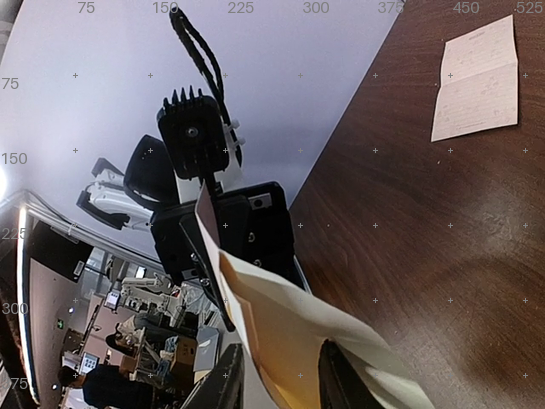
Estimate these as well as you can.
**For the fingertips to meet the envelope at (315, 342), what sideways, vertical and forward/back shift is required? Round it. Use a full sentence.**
To touch the envelope at (315, 342), the robot must shift its gripper 1 centimeter to the right, 1 centimeter up and 0 centimeters forward.

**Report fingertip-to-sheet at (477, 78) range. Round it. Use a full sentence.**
The separation between the fingertips and the sheet at (477, 78) measures 42 centimeters.

